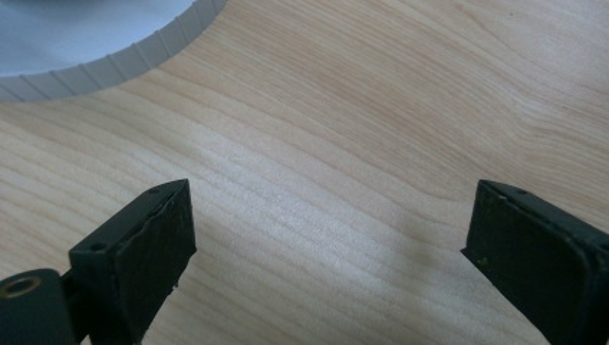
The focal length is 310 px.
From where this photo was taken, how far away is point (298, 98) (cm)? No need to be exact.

13

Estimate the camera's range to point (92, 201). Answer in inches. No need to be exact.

4

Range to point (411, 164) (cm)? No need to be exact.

12

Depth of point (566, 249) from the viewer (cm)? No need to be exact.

6

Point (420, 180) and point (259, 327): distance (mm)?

80

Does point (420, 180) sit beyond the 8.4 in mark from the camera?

no

